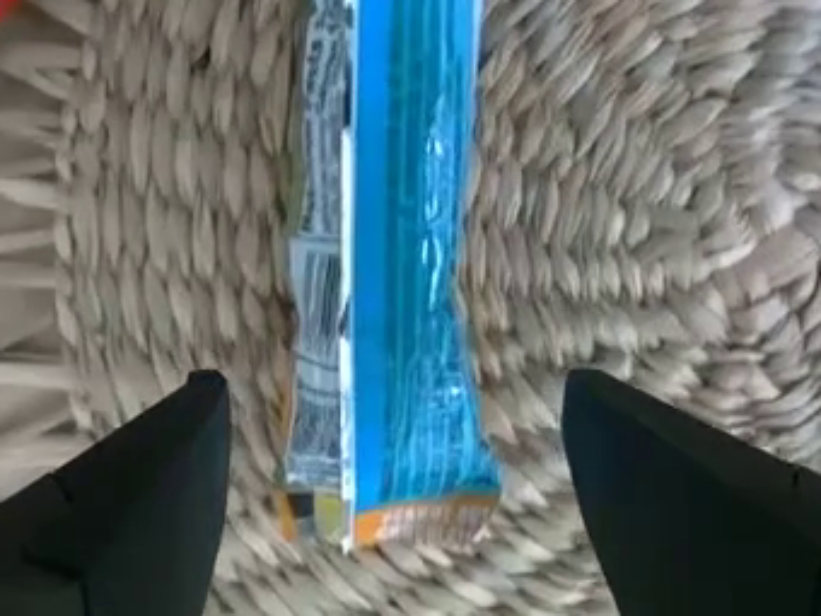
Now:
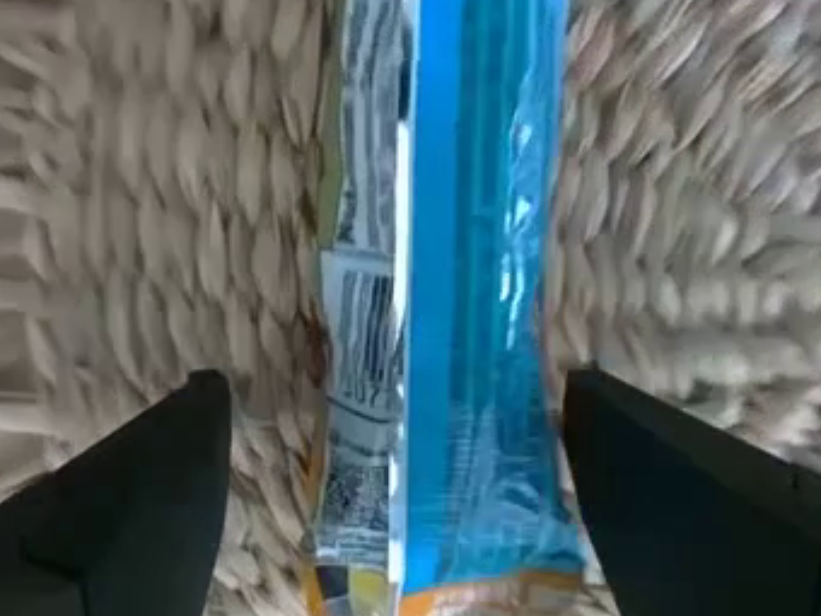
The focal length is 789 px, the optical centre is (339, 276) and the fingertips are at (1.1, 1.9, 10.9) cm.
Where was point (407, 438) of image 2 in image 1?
[355, 385]
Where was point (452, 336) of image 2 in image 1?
[385, 299]
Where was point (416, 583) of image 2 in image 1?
[366, 502]
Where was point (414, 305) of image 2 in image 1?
[357, 278]
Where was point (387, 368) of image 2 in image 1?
[337, 325]
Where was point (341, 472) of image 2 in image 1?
[305, 412]
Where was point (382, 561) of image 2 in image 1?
[337, 484]
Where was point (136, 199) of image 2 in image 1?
[143, 199]
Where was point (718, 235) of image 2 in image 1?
[610, 226]
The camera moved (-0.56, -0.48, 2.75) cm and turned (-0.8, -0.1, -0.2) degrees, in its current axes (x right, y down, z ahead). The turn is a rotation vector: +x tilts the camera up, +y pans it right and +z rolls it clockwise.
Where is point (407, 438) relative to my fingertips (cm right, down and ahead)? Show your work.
Match in image 1: (355, 385)
Lens distortion: small
With the camera's turn undone = (355, 385) rotated by (0.8, 0.1, 0.2) degrees = (356, 374)
Disparity in y = 374 - 438 = -64 px
Pixels from centre = 374 - 276 = 98 px
Depth = (focal length * move down - pixels from centre * move ahead) / disparity = (789 * (-0.48) - 98 * 2.75) / (-64) = (-378.72 - 269.5) / (-64) = -648.22 / (-64) = 10.1 cm
Right of the camera = (x - centre x) * depth / focal length = (407 - 339) * 10.1 / 789 = 0.9 cm
Down from the camera = (y - centre y) * depth / focal length = (438 - 276) * 10.1 / 789 = 2.1 cm
Offset = (right, down, depth) - fingertips = (0.9, 2.1, 10.1) - (1.1, 1.9, 10.9) = (-0.2, 0.2, -0.8) cm
Between the fingers? yes
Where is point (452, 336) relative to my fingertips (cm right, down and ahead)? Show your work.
Match in image 1: (385, 299)
Lens distortion: small
With the camera's turn undone = (385, 299) rotated by (0.8, 0.1, 0.2) degrees = (386, 288)
Disparity in x = 386 - 452 = -66 px
Pixels from centre = 386 - 339 = 47 px
Depth = (focal length * move right - pixels from centre * move ahead) / disparity = (789 * (-0.56) - 47 * 2.75) / (-66) = (-441.84 - 129.25) / (-66) = -571.09 / (-66) = 8.7 cm
Right of the camera = (x - centre x) * depth / focal length = (452 - 339) * 8.7 / 789 = 1.2 cm
Down from the camera = (y - centre y) * depth / focal length = (336 - 276) * 8.7 / 789 = 0.7 cm
Offset = (right, down, depth) - fingertips = (1.2, 0.7, 8.7) - (1.1, 1.9, 10.9) = (0.1, -1.2, -2.2) cm
Between the fingers? no
